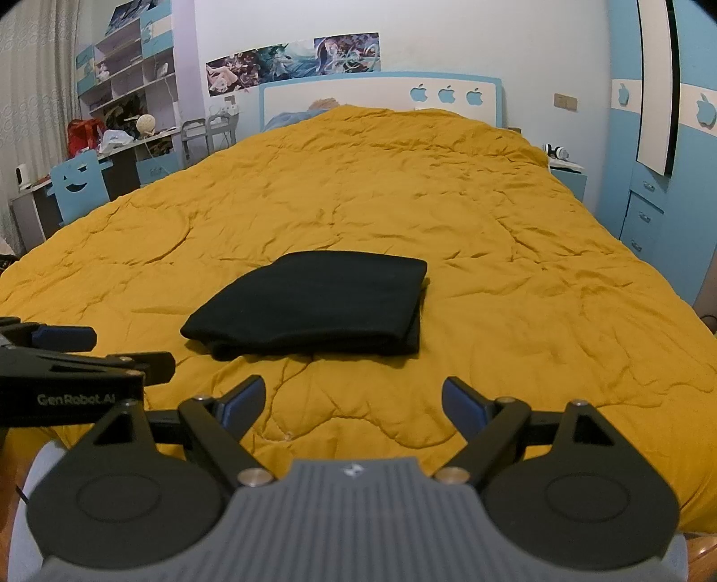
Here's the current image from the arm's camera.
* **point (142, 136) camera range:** 1.8 m
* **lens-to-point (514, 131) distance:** 1.5 m
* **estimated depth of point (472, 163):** 1.1 m
